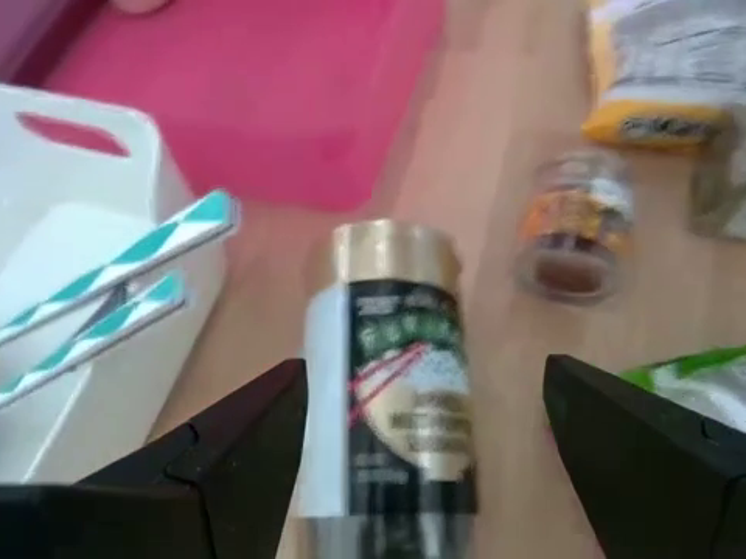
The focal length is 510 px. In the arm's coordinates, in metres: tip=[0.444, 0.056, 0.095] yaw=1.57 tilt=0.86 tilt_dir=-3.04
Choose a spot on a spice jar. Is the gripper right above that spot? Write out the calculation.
Spice jar: at (400, 350)
Going straight down, the gripper lands at: (428, 418)
Error right in the picture ≈ -0.007 m
Error up in the picture ≈ 0.020 m
Picture right, in the arm's axes = (cos(yaw), sin(yaw)) = (cos(1.57), sin(1.57)) = (0.001, 1.000)
Picture up, in the arm's axes = (-sin(yaw), cos(yaw)) = (-1.000, 0.001)
Move = error right · picture right + error up · picture up = -0.007 · (0.001, 1.000) + 0.020 · (-1.000, 0.001) = (-0.020, -0.007) m
Target = tip + move = (0.444, 0.056) + (-0.020, -0.007) = (0.424, 0.049) m
Length of the move = √((-0.020)² + (-0.007)²) = 0.021 m
Lined up (within 0.02 m)? 0.021 ≥ 0.02, so no
